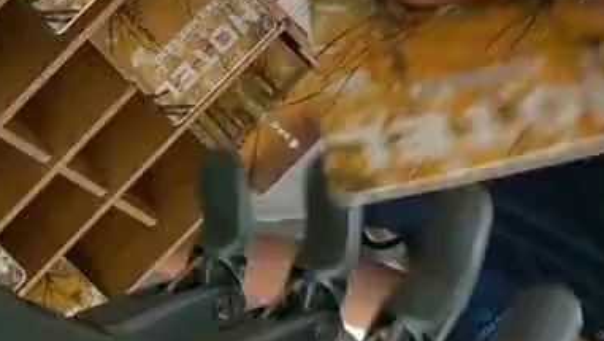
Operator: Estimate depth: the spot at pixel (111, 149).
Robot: approx. 29.1 centimetres
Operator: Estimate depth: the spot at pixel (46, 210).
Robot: approx. 29.5 centimetres
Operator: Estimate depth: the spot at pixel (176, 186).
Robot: approx. 30.7 centimetres
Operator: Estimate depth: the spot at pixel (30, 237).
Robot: approx. 29.4 centimetres
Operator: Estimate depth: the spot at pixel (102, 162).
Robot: approx. 29.1 centimetres
